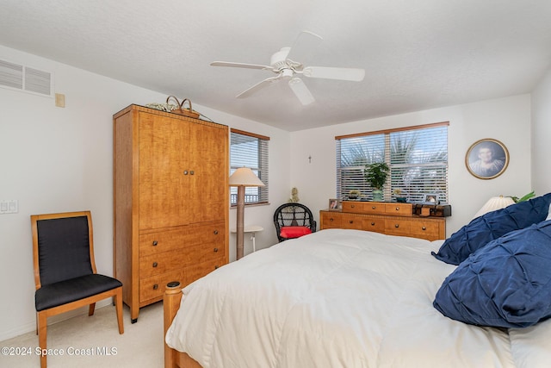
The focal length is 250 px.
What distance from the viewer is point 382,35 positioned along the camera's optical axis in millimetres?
1973

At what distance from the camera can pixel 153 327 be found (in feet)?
7.71

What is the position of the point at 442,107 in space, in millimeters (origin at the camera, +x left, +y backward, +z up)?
(-2497, -3730, 1143)

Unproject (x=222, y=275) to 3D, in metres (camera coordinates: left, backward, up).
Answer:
(0.31, -1.47, -0.54)

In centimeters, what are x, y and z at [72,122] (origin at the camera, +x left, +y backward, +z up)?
(208, -256, 63)

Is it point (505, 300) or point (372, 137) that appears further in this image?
point (372, 137)

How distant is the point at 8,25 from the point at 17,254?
1.90 meters

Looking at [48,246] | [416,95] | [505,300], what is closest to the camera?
[505,300]

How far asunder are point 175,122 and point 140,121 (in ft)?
1.19

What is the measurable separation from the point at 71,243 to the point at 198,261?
48.4 inches

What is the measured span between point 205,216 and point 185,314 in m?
1.68

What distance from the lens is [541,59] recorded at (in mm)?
2320

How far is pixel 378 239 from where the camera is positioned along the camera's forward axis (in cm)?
233

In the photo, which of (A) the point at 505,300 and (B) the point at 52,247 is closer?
(A) the point at 505,300

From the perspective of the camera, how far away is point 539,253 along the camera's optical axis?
0.90 m

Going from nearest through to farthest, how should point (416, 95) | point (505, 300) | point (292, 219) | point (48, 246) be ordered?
point (505, 300), point (48, 246), point (416, 95), point (292, 219)

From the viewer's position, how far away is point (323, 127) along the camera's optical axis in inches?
196

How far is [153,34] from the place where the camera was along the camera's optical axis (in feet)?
6.50

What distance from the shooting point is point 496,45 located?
2107 mm

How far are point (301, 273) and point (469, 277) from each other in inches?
30.4

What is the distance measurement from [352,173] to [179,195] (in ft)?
10.3

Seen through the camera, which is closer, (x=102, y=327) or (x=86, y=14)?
(x=86, y=14)

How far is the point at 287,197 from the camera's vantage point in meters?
5.30
